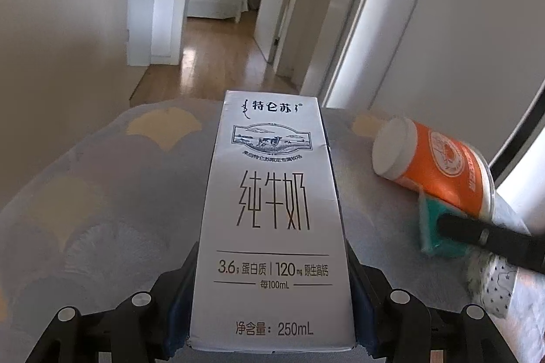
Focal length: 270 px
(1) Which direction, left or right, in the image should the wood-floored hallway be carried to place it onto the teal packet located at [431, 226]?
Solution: right
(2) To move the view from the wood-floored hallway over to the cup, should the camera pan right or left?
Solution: right
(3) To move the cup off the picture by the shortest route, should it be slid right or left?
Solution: right
